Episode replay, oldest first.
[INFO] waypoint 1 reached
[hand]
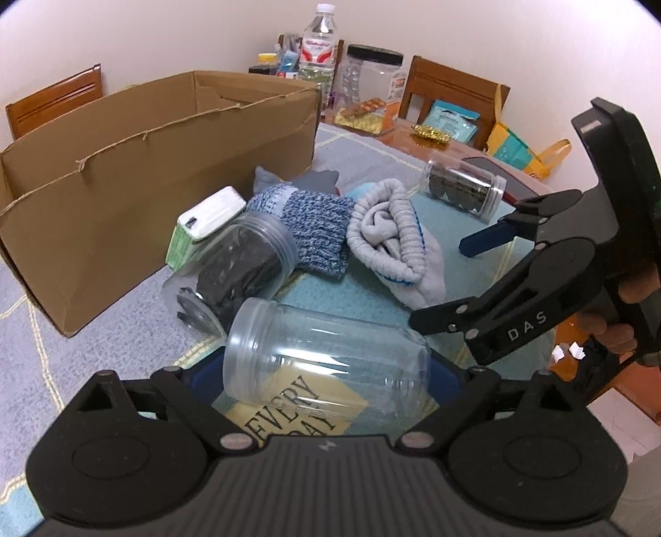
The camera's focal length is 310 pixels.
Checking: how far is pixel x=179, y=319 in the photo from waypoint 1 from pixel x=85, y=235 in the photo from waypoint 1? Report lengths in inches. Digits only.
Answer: 3.3
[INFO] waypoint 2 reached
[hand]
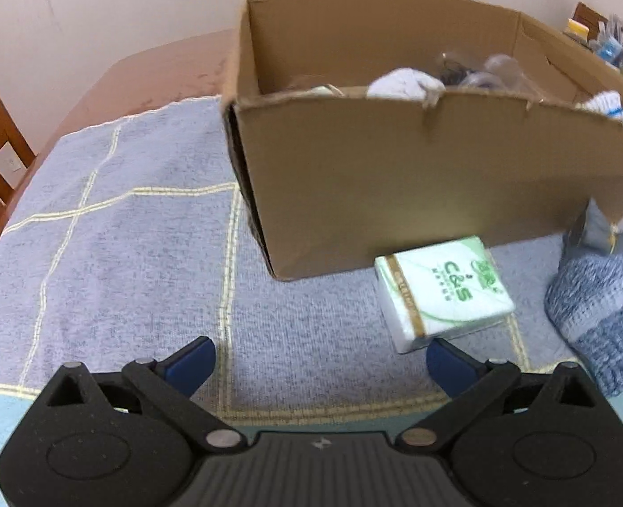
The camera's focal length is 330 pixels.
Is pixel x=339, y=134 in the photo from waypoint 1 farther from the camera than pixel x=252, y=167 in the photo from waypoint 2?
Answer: Yep.
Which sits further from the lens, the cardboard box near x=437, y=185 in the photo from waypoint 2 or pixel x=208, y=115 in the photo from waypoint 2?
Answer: pixel x=208, y=115 in the photo from waypoint 2
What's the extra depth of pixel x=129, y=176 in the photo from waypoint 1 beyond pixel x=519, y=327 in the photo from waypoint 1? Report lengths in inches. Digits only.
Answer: 1.0
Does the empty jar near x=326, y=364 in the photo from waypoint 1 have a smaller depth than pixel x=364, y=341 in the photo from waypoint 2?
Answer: Yep.
